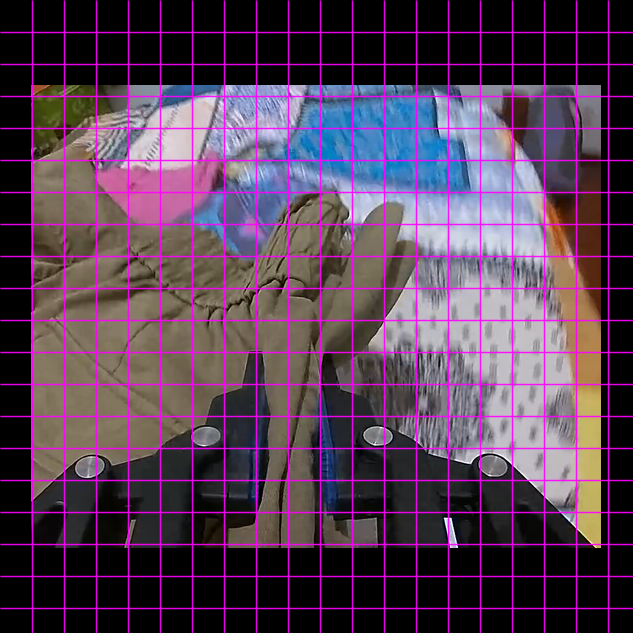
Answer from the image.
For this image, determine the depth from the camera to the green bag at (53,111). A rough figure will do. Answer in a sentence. The green bag at (53,111) appears at a camera distance of 1098 millimeters.
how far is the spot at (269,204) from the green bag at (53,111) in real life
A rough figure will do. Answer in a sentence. From the green bag at (53,111) to the spot at (269,204) it is 1473 millimeters.
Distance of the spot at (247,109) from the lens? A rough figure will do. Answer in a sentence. The spot at (247,109) appears at a camera distance of 578 millimeters.
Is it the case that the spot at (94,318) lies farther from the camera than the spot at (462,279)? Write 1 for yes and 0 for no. 0
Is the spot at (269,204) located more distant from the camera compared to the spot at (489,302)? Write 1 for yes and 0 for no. 1
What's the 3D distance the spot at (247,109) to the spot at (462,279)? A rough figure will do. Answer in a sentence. distance from the spot at (247,109) to the spot at (462,279) is roughly 493 millimeters
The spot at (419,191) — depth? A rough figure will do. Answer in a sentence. Looking through the camera, the spot at (419,191) is about 389 millimeters away.
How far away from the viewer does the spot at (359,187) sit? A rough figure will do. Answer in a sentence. The z-distance from the camera to the spot at (359,187) is 390 millimeters.
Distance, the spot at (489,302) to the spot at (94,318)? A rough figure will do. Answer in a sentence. The distance from the spot at (489,302) to the spot at (94,318) is 286 millimeters.
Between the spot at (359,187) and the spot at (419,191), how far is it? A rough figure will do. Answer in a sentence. Measured in 3D, the distance from the spot at (419,191) to the spot at (359,187) is 68 millimeters.
